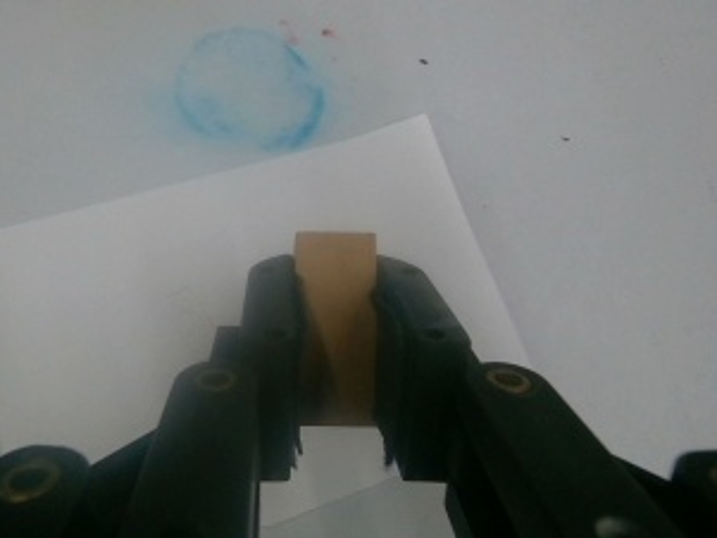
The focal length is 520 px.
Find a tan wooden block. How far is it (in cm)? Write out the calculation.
Location: (334, 313)
Endpoints: (335, 232), (335, 424)
Apparent size = 424 - 232 = 192 px
True size ≈ 3.7 cm
Distance from the camera = focal length · true size / apparent size = 520 · 3.7 / 192 = 10.0 cm
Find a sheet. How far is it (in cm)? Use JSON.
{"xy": [129, 296], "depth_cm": 14.8}
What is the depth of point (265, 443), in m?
0.079
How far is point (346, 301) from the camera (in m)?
0.099
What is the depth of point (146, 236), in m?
0.153
